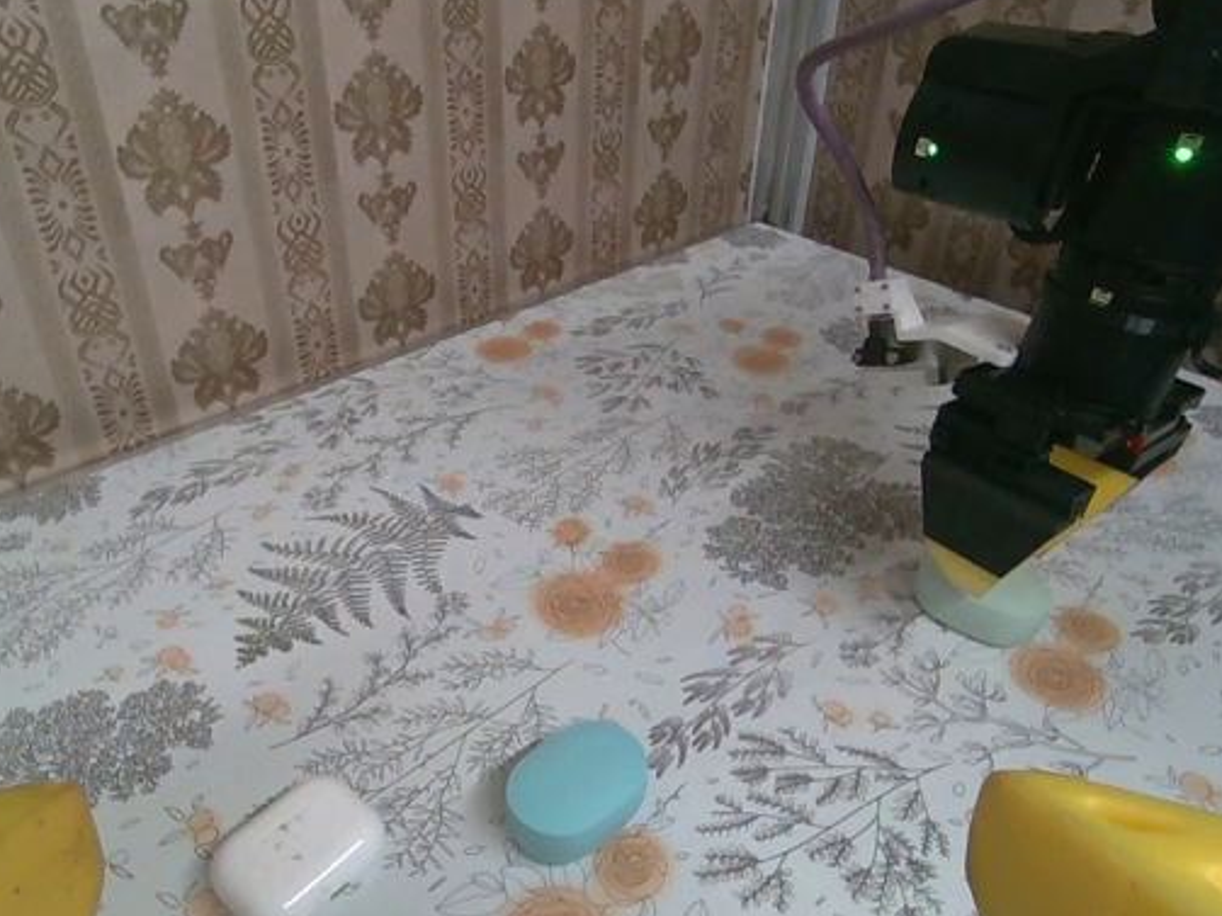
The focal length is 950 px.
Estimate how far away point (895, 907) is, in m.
0.34
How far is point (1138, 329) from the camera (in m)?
0.35
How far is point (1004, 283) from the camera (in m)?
0.79
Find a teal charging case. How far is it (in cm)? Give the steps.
Location: (576, 788)
Edge pixels: (513, 836), (639, 742)
Size in the image = √((639 - 513)² + (836 - 742)²) = 157 px
Actual size ≈ 6.1 cm
Distance = focal length · actual size / size in the image = 950 · 6.1 / 157 = 36.9 cm
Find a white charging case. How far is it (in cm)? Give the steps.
Location: (300, 854)
Edge pixels: (232, 911), (356, 792)
Size in the image = √((356 - 232)² + (911 - 792)²) = 172 px
Actual size ≈ 5.8 cm
Distance = focal length · actual size / size in the image = 950 · 5.8 / 172 = 32.0 cm
